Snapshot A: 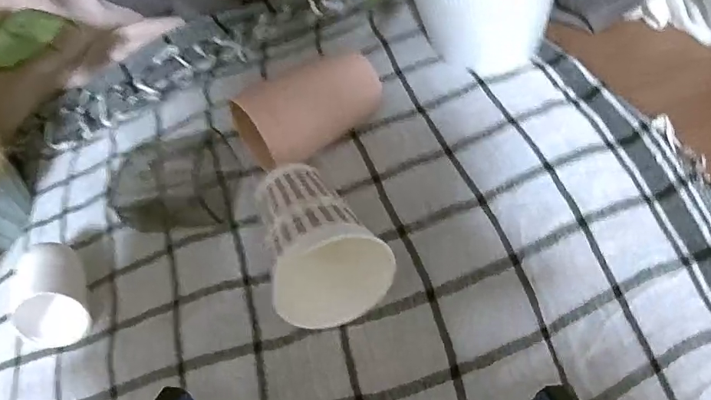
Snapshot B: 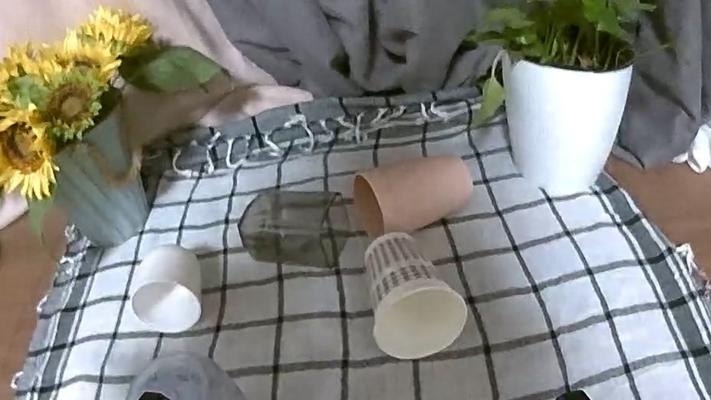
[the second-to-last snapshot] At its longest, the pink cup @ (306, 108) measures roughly 11.8 cm.
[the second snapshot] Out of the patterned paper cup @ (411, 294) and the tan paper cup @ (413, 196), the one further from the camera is the tan paper cup.
